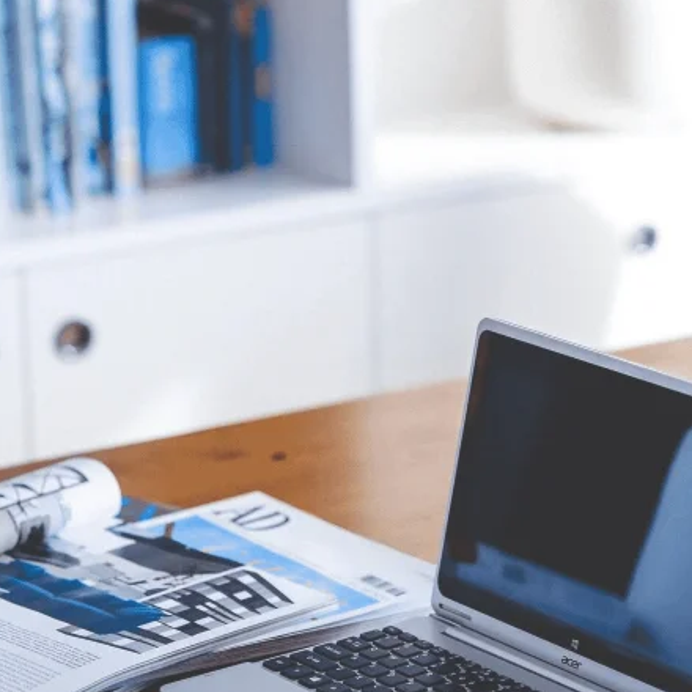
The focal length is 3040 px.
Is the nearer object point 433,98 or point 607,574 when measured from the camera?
point 607,574

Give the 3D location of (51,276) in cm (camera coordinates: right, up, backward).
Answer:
(-37, 9, -385)

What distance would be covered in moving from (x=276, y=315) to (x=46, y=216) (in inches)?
13.4

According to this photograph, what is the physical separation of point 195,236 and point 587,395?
2.26m

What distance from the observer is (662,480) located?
171 centimetres

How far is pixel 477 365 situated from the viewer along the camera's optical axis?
6.17 feet

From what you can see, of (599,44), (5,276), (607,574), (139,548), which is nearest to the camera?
(607,574)

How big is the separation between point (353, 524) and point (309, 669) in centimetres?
41

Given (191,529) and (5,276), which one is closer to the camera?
(191,529)

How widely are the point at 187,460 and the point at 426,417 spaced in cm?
25

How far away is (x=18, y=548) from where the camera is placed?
2088 mm

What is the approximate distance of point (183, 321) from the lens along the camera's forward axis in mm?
4034

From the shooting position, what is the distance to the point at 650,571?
171 cm

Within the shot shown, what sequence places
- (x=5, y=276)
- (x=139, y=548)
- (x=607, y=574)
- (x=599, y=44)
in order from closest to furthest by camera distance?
(x=607, y=574)
(x=139, y=548)
(x=5, y=276)
(x=599, y=44)

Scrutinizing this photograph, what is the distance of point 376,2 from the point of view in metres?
4.85

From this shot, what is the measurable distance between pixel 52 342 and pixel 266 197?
1.38ft

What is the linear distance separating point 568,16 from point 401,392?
1967mm

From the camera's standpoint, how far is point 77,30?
403 centimetres

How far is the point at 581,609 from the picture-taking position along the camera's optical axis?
176 cm

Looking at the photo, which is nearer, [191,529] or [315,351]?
[191,529]

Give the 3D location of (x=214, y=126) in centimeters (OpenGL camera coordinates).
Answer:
(-19, 31, -435)

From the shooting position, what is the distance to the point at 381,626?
6.31 ft

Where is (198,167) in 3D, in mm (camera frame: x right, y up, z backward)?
(-211, 256, -4363)
